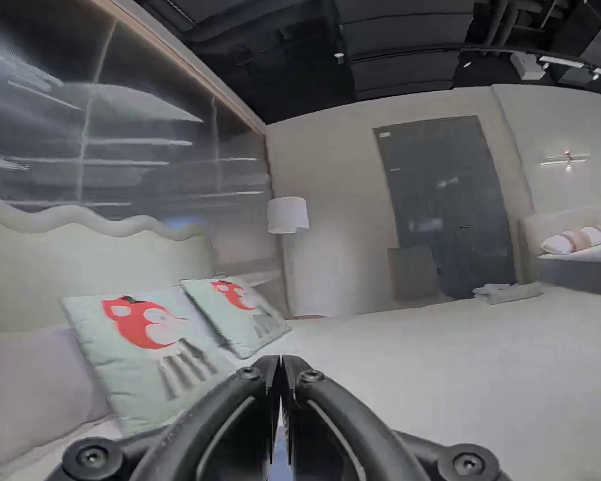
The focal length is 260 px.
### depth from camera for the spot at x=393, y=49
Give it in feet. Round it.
7

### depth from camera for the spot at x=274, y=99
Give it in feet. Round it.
11

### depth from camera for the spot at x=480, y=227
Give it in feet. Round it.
8

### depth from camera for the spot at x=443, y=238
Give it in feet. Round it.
9

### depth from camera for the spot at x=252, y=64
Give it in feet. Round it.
10

